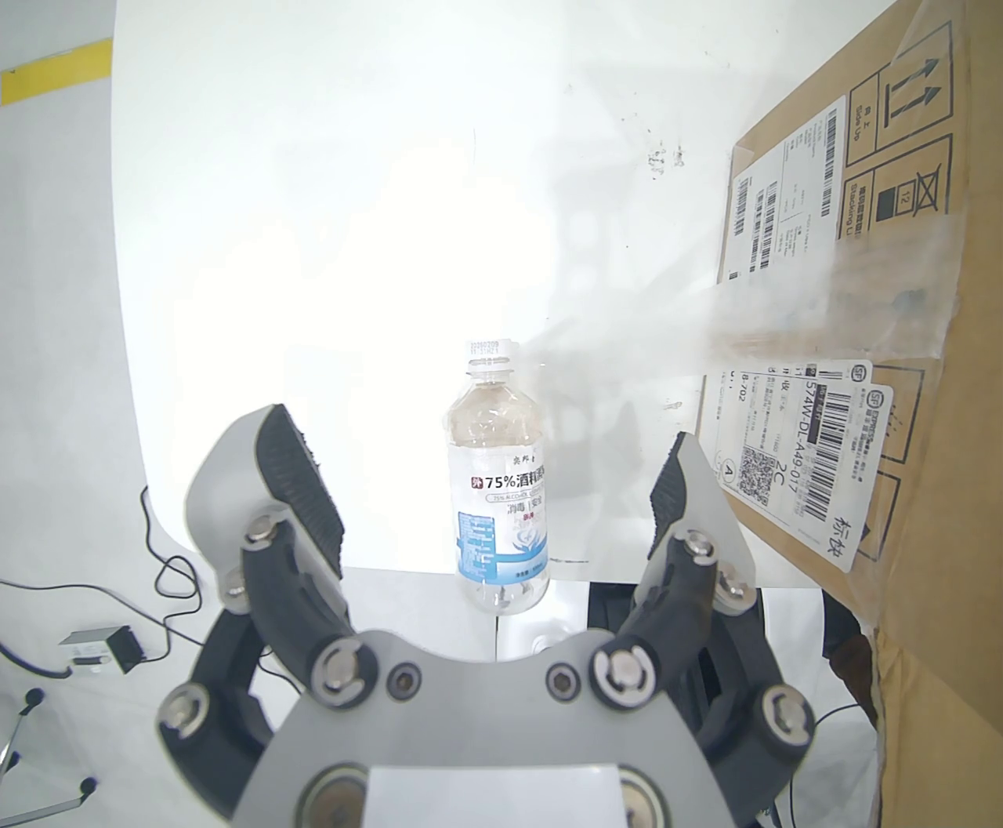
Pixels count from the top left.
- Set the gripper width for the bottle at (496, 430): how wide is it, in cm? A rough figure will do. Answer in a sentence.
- Side to side, the width of the bottle at (496, 430) is about 6 cm.
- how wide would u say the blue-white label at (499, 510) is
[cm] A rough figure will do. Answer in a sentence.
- Side to side, the width of the blue-white label at (499, 510) is about 6 cm.
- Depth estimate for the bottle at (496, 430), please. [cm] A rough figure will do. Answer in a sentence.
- Along the camera's viewing axis, the bottle at (496, 430) is 21 cm out.
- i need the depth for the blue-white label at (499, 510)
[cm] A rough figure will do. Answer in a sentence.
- The z-distance from the camera to the blue-white label at (499, 510) is 22 cm.
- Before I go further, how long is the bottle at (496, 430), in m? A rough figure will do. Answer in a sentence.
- Judging from the image, the bottle at (496, 430) is about 0.17 m long.
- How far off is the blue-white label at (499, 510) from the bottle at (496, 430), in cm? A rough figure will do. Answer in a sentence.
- The blue-white label at (499, 510) lies at a distance from the bottle at (496, 430) of about 5 cm.
